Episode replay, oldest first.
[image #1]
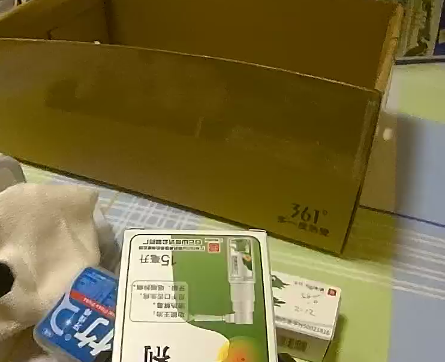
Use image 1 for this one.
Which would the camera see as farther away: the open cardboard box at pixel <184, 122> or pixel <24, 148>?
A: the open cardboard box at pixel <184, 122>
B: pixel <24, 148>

B

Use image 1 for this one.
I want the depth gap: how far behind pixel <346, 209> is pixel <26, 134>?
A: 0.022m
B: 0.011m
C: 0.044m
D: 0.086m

D

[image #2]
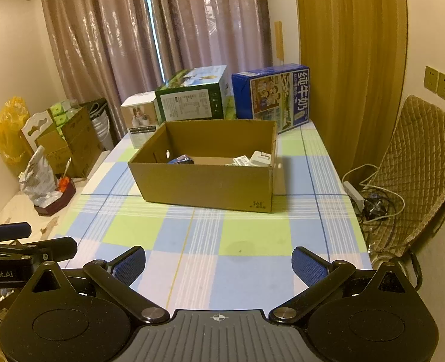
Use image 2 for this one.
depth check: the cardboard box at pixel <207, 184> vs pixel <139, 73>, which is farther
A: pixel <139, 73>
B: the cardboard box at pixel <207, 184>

A

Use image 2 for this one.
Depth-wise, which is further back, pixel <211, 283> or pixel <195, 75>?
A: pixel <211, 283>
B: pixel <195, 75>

B

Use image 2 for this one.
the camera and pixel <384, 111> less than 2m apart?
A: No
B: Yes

B

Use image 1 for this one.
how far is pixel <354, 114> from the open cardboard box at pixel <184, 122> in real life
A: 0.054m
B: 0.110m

B

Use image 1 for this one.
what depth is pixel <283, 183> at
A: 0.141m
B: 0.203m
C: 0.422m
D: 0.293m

D

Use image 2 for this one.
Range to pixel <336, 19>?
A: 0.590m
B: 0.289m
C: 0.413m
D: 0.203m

A

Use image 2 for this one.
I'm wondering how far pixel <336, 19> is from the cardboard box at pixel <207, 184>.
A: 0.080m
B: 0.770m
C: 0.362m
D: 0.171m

B

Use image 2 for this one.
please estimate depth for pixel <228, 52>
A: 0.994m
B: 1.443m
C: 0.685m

B

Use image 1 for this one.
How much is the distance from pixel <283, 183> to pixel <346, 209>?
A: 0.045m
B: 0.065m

A

